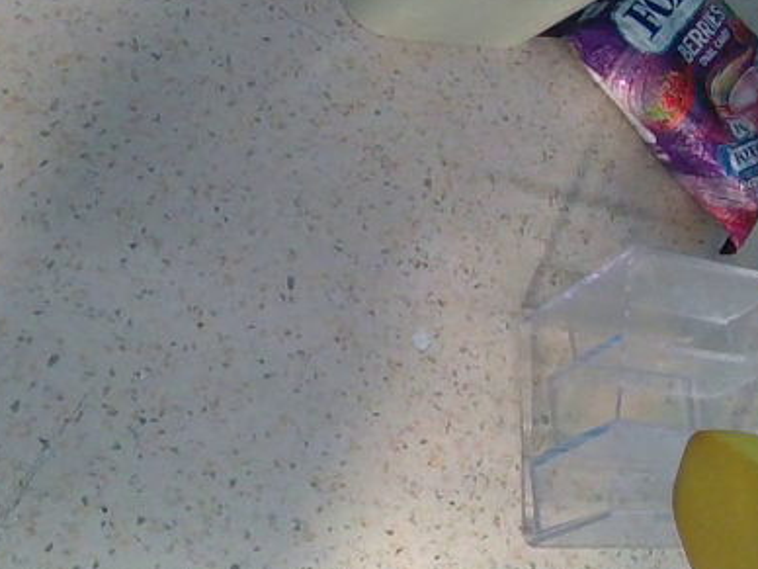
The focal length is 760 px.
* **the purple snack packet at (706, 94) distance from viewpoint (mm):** 392
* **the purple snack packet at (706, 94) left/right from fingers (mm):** 210 to the right
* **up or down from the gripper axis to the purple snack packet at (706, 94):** down
